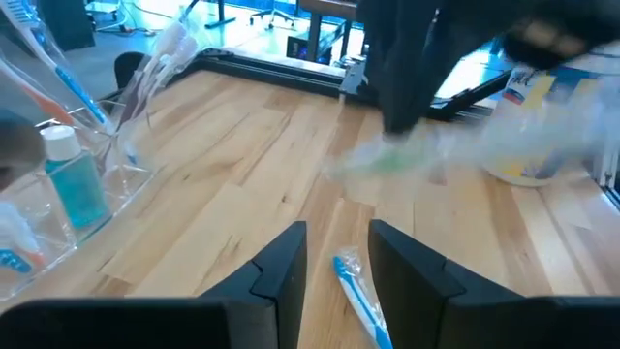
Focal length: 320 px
Operator: From this vantage point, how far off is the toothbrush at (354,292)?
1) 9.6 cm
2) 13.4 cm
3) 18.9 cm
4) 26.5 cm
Robot: 4
Operator: what in-plane offset gets the end effector aligned with the toothbrush at (354,292) in the wrist cam view
1) 2.5 cm to the right, 12.6 cm down
2) 2.5 cm to the left, 12.6 cm down
3) 2.5 cm to the right, 12.6 cm up
4) 2.5 cm to the left, 12.6 cm up
Robot: 1
